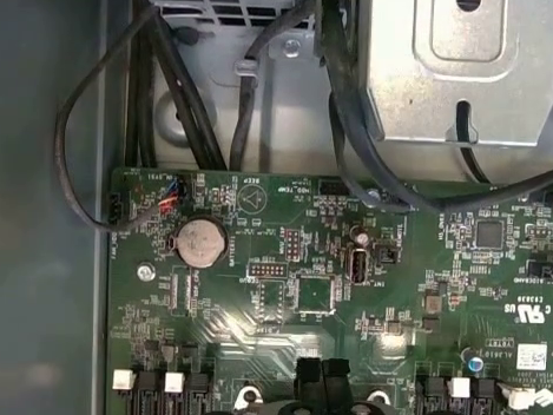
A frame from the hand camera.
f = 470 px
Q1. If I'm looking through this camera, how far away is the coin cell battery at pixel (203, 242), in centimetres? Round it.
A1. It's about 19 centimetres away.

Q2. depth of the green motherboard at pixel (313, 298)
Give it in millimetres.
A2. Depth: 201 millimetres.

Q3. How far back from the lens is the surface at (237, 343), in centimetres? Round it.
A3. I'd say 20 centimetres.

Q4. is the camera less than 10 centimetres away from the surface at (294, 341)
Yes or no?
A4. no

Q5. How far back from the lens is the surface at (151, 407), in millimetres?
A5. 203 millimetres from the camera.

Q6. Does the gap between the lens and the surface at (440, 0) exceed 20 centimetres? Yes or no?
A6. no

